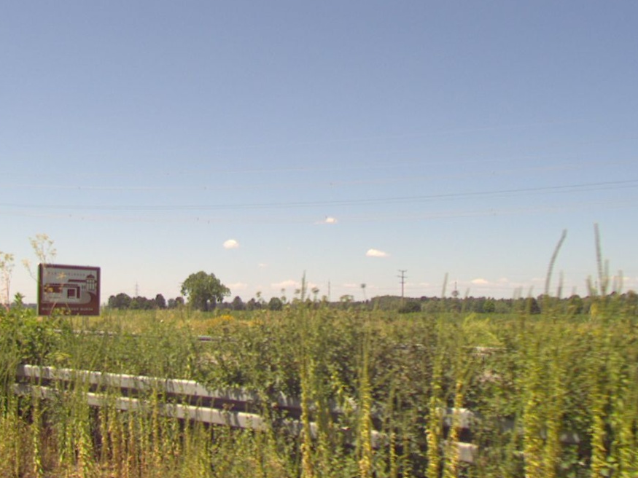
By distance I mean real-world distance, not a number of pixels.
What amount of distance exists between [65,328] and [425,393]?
3605mm

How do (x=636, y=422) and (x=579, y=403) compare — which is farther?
(x=579, y=403)

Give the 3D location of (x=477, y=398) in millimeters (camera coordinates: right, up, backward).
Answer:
(903, -907, -4357)

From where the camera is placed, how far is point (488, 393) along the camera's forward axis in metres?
4.09

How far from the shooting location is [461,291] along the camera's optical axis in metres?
4.72

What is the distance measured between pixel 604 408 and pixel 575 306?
1.61 feet

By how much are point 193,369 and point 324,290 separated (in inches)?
58.8

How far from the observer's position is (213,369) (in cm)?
556

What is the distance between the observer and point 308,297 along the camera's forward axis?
17.0 feet

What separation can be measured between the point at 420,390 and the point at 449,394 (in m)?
0.17

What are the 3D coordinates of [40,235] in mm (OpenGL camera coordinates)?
(-2881, 39, -7226)

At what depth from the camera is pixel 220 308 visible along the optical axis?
5625mm

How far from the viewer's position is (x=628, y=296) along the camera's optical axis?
3664mm

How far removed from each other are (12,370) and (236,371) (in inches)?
110

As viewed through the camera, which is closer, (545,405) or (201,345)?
(545,405)

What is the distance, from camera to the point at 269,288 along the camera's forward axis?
552 cm

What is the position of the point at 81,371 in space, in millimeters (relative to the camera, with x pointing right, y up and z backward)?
(-2424, -1316, -7095)

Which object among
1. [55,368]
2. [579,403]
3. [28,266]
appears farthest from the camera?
[28,266]

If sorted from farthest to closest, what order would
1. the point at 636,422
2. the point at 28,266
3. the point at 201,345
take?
1. the point at 28,266
2. the point at 201,345
3. the point at 636,422

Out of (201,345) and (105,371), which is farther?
(105,371)

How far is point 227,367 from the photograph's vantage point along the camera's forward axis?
563 cm

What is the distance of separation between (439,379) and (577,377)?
0.70m

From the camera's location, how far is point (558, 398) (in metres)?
3.68
